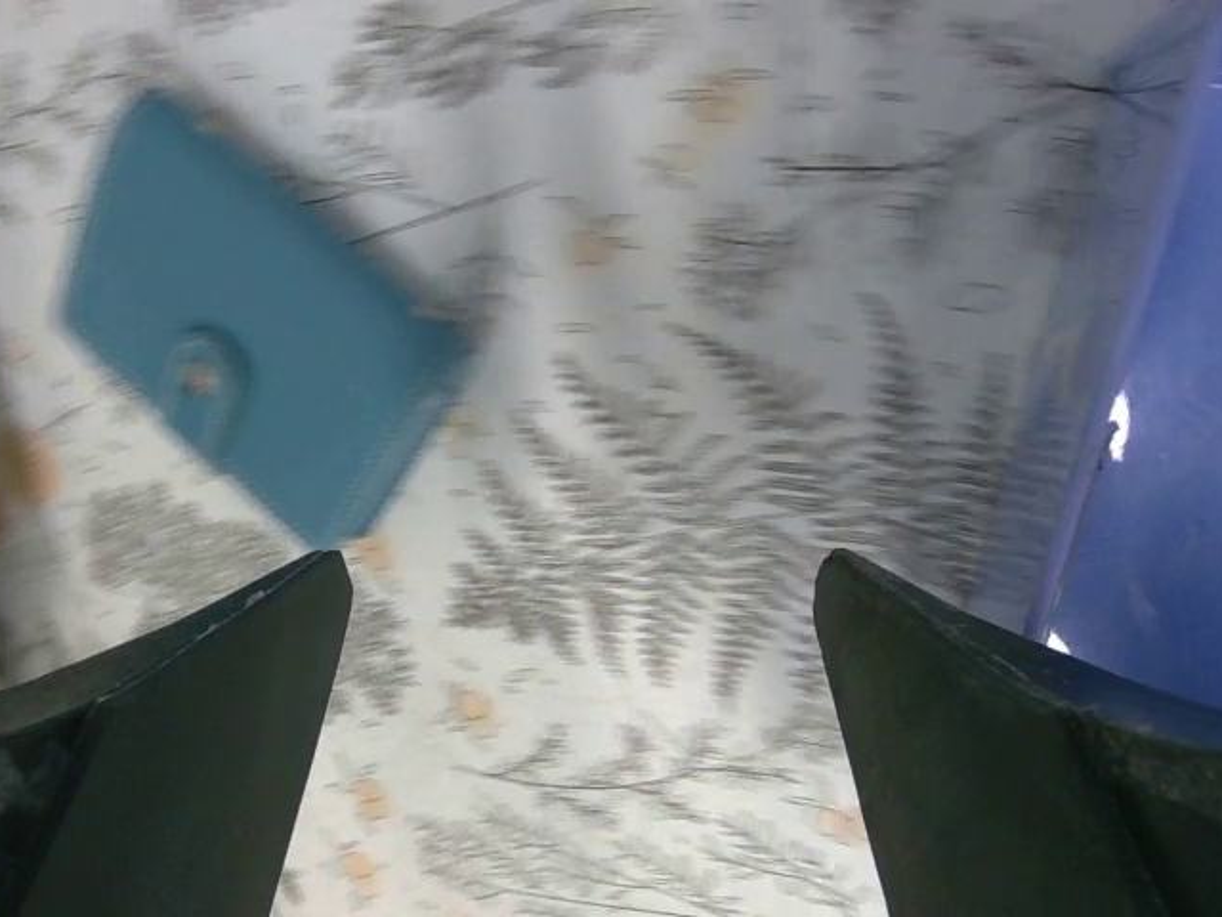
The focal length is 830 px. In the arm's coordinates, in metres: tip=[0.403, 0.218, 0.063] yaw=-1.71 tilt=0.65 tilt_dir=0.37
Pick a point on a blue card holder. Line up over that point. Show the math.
Blue card holder: pixel (245, 319)
Where the gripper would land: (667, 471)
Error right in the image ≈ -0.101 m
Error up in the image ≈ 0.036 m
Image right, in the arm's axes = (cos(yaw), sin(yaw)) = (cos(-1.71), sin(-1.71)) = (-0.139, -0.990)
Image up, in the arm's axes = (-sin(yaw), cos(yaw)) = (0.990, -0.139)
Move = error right × image right + error up × image up = -0.101 × (-0.139, -0.990) + 0.036 × (0.990, -0.139) = (0.050, 0.095) m
New position = tip + move = (0.403, 0.218) + (0.050, 0.095) = (0.453, 0.313) m
Distance to move = √(0.050² + 0.095²) = 0.107 m
Already lined up (within 0.02 m)? 0.107 ≥ 0.02, so no
